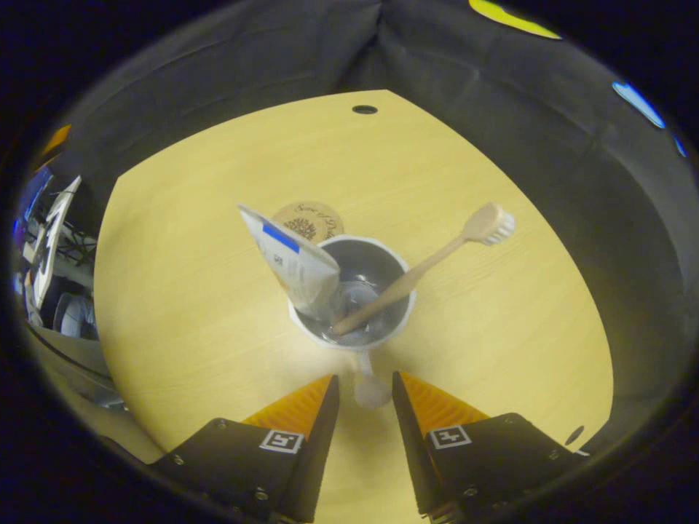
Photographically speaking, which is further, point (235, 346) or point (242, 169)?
point (242, 169)

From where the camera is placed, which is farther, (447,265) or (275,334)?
(447,265)

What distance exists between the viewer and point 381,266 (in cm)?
19.5

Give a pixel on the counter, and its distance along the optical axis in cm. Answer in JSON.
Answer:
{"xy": [188, 305], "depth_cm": 24.5}

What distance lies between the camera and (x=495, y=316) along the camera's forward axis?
24.8cm

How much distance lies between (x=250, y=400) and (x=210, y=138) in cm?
54.6

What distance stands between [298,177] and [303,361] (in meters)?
0.283

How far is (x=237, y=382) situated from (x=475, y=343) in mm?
286

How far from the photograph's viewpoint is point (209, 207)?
0.302 m

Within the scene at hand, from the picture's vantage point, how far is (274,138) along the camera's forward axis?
1.203 feet

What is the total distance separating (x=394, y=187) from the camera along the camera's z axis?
32.1cm

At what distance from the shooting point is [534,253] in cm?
28.7

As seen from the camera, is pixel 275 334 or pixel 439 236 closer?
pixel 275 334

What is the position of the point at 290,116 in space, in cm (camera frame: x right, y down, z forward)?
(-13.1, -35.3, 40.0)

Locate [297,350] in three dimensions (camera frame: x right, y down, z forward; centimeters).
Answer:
(-5.8, 10.8, 23.3)

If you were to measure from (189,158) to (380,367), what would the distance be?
1.743 ft

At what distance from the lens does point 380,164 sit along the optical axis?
1.115 ft

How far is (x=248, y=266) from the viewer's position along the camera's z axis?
270mm
